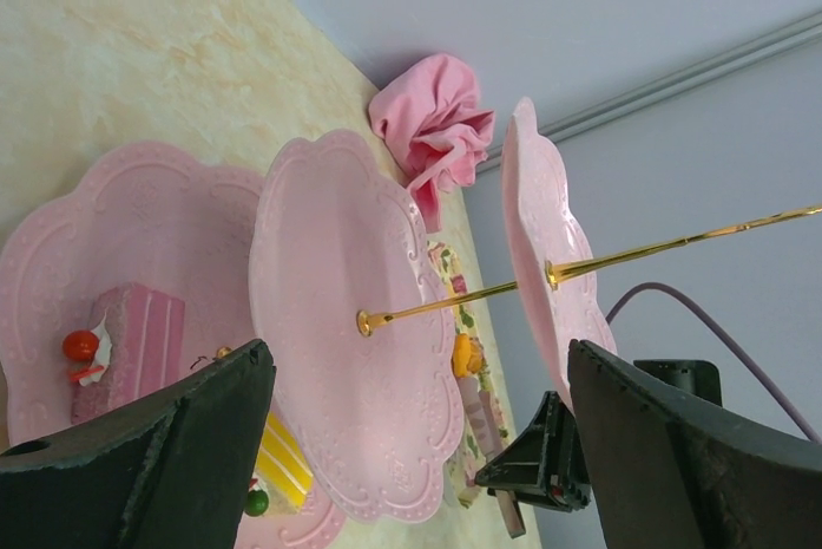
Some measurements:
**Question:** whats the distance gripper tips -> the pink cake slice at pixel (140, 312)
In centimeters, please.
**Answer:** 16.0 centimetres

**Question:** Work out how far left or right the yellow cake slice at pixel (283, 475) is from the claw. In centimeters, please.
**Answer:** left: 7.8 centimetres

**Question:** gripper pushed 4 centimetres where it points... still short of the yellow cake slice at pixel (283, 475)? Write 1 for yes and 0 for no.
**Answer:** 0

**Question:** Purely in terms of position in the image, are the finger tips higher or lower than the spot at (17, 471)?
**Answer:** higher

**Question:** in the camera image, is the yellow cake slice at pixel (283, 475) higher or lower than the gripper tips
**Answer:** lower

